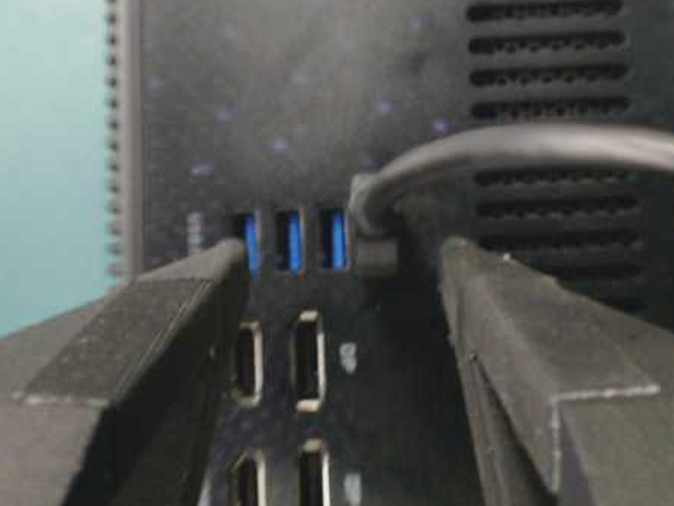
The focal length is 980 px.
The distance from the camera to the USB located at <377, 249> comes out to 17 cm.
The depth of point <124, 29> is 20 cm.
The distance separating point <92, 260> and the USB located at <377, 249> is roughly 26 cm.
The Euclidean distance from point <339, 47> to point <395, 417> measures 8 cm.
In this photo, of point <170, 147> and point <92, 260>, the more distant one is point <92, 260>.
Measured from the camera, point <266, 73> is 20 cm away.
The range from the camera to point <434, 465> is 19 cm.
